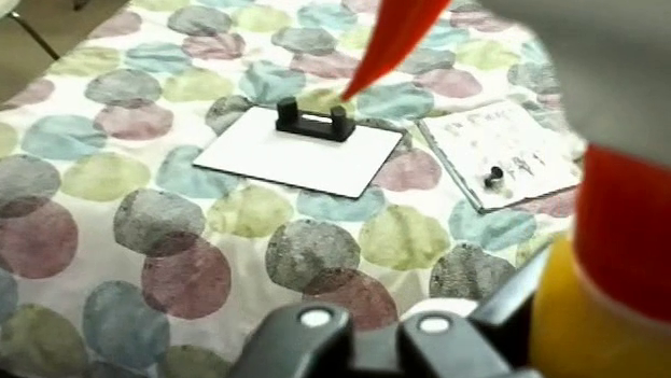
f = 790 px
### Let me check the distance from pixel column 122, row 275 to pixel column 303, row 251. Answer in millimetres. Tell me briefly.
Between pixel column 122, row 275 and pixel column 303, row 251, the distance is 269 millimetres.

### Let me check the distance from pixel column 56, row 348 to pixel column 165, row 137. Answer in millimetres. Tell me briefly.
Between pixel column 56, row 348 and pixel column 165, row 137, the distance is 374 millimetres.

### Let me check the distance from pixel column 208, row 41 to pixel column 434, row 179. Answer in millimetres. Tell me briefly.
Between pixel column 208, row 41 and pixel column 434, row 179, the distance is 636 millimetres.

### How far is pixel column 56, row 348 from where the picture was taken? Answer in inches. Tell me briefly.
Pixel column 56, row 348 has a depth from the camera of 49.7 inches.

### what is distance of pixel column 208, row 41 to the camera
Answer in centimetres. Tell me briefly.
Looking through the camera, pixel column 208, row 41 is about 166.0 centimetres away.

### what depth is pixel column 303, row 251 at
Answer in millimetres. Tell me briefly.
The z-distance from the camera to pixel column 303, row 251 is 1166 millimetres.

